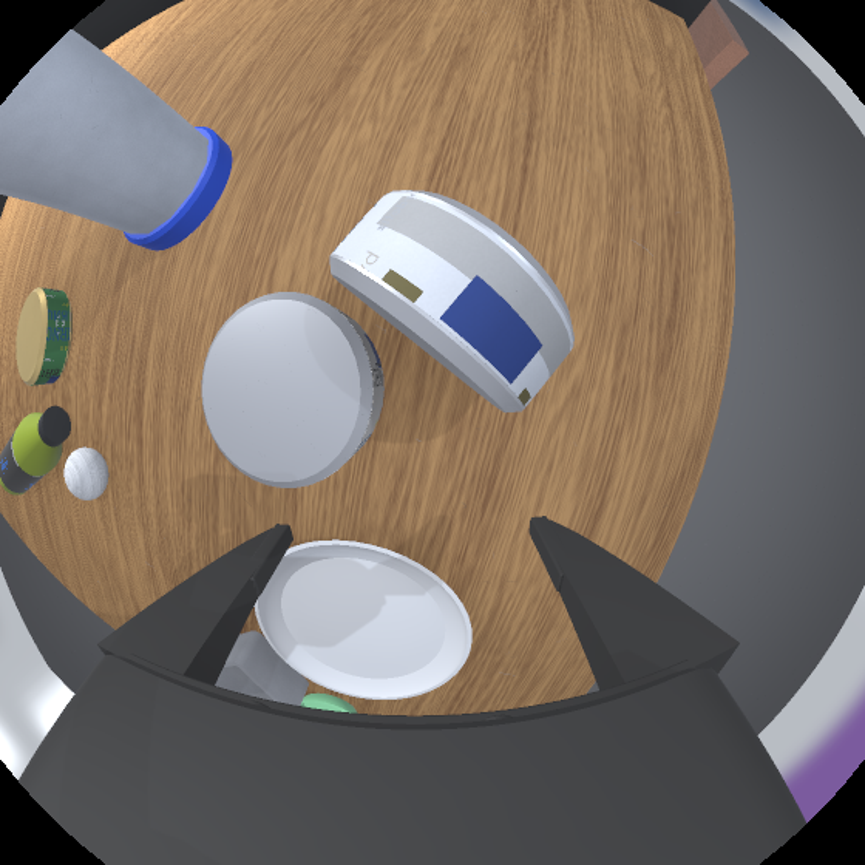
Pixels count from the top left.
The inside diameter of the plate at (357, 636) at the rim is 13 cm.
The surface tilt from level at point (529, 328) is 33°.
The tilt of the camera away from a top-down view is 10°.
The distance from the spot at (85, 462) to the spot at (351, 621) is 22 cm.
